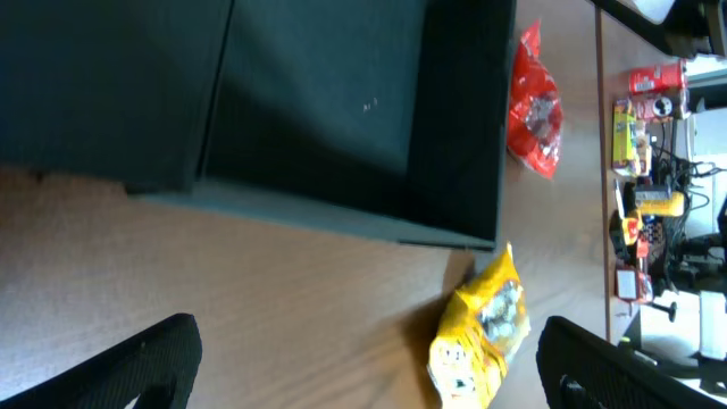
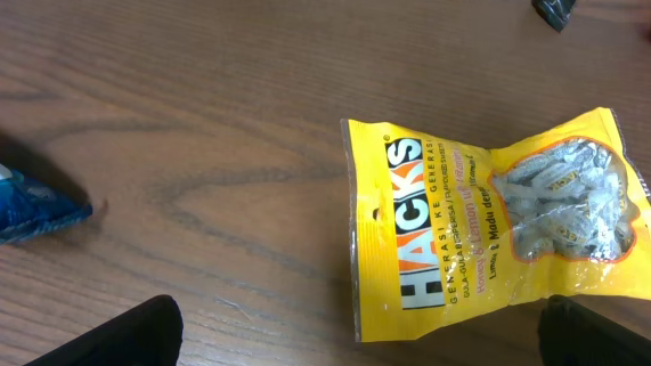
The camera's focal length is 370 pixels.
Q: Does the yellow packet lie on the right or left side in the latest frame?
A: right
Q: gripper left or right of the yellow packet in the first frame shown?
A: left
